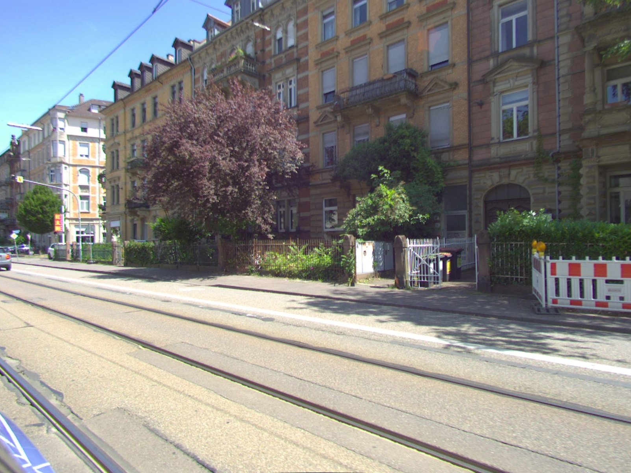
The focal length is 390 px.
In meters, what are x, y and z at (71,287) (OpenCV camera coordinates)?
(-8.77, 1.80, 14.32)

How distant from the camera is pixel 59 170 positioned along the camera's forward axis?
55.7m

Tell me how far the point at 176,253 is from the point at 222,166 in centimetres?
706

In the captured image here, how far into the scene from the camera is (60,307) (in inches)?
372

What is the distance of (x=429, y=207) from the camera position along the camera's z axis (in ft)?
47.3

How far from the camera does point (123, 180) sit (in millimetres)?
40190

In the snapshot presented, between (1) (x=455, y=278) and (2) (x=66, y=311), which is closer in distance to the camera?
(2) (x=66, y=311)

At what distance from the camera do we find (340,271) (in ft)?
44.7

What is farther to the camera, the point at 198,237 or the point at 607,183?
the point at 198,237

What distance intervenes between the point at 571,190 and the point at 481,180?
3333mm

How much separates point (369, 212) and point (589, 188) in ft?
23.7

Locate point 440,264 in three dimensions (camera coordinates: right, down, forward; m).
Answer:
(3.96, 0.85, 12.37)

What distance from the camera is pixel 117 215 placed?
41050 mm

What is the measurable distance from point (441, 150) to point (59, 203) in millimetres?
52223

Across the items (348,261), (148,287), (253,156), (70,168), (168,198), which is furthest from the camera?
(70,168)

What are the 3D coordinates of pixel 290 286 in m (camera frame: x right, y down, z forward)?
(-0.81, 1.57, 12.74)

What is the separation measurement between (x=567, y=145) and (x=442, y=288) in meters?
7.73

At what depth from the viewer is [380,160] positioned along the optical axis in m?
17.2

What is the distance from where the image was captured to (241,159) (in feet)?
54.7

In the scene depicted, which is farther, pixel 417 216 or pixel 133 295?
pixel 417 216

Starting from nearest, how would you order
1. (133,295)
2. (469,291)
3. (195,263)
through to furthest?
(469,291)
(133,295)
(195,263)

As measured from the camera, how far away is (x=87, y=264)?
2887cm

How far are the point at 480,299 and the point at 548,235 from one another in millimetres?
2262
